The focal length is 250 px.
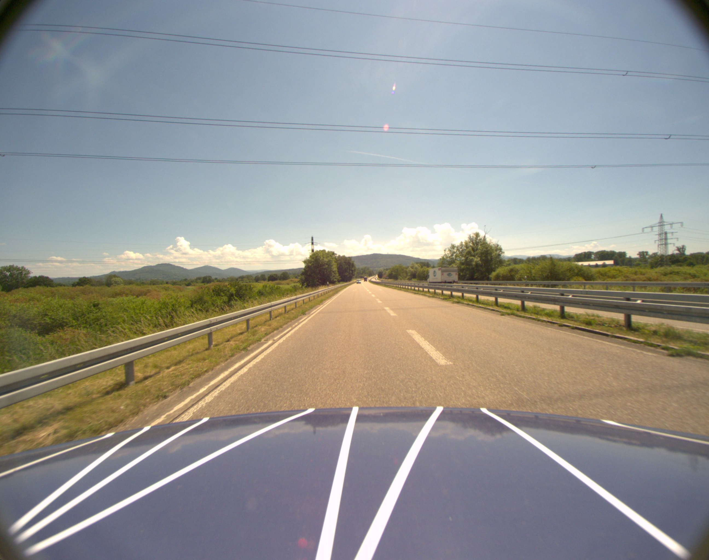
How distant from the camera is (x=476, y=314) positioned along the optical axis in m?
10.7

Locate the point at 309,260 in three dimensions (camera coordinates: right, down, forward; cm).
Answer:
(-1116, -529, 6013)

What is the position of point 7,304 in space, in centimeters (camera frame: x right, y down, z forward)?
(-1878, 117, 1343)

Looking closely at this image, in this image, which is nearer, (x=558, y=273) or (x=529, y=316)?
(x=529, y=316)

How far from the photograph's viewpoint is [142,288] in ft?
204

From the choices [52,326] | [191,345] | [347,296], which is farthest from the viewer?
[347,296]

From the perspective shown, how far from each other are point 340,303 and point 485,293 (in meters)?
8.93

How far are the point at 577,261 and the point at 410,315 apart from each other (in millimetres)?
48952

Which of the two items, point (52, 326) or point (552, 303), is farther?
point (52, 326)

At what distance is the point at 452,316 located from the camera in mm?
10306

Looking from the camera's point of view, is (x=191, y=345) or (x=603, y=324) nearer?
(x=191, y=345)

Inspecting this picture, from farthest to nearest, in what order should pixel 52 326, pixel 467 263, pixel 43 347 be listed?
pixel 467 263 > pixel 52 326 > pixel 43 347

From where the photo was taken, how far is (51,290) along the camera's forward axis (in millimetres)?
54092

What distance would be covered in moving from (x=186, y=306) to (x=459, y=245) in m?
63.9

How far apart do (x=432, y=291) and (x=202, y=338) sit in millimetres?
23700

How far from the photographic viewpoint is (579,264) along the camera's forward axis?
4099 cm

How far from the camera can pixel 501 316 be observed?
32.9ft

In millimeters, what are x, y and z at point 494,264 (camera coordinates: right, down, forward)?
(31366, -4146, 56167)

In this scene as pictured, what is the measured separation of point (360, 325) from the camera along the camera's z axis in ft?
29.0

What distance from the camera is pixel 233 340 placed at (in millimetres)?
6988

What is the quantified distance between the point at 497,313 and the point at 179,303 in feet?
62.7

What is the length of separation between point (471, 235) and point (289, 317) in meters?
63.2

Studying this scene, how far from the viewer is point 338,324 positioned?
9.30 meters
